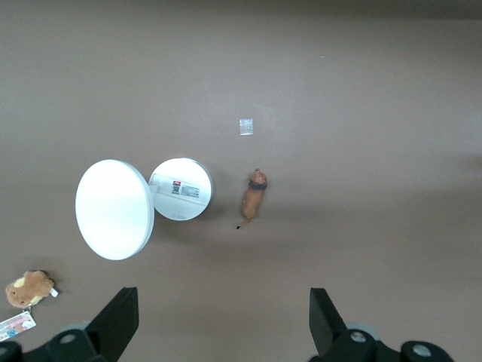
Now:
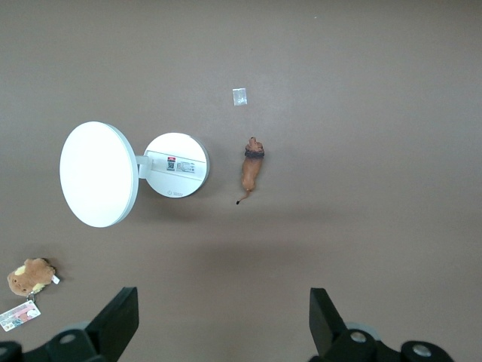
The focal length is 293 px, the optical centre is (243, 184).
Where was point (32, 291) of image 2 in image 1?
[30, 303]
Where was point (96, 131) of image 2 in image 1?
[114, 169]
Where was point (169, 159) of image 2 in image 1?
[175, 183]
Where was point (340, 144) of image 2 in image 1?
[339, 177]
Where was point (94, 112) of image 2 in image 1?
[104, 132]
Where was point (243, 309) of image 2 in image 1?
[237, 329]
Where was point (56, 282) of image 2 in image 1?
[55, 295]
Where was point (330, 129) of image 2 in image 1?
[331, 162]
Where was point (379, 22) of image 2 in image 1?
[382, 65]
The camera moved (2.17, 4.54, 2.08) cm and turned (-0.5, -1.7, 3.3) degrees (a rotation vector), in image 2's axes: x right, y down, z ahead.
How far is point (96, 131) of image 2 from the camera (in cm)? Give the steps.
Match in image 1: (114, 169)
Lens distortion: small
Corrected for the turn = (114, 169) rotated by (0.5, 1.7, -3.3) degrees = (123, 174)
Shift in y = 174 − 131 = 43 px
Pixels from centre = 174 − 184 = -10 px
Depth = (focal length × move down − pixels from centre × move ahead) / shift = (293 × 4.54 − (-10) × 2.08) / 43 = (1330.22 − (-20.8)) / 43 = 1351.02 / 43 = 31.4 cm
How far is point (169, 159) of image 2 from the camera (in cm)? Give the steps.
Match in image 1: (175, 183)
Lens distortion: small
Corrected for the turn = (175, 183) rotated by (0.5, 1.7, -3.3) degrees = (184, 184)
Shift in y = 184 − 159 = 25 px
Pixels from centre = 184 − 184 = 0 px
Depth = (focal length × move down − pixels from centre × move ahead) / shift = (293 × 4.54 − 0 × 2.08) / 25 = (1330.22 − 0) / 25 = 1330.22 / 25 = 53.2 cm
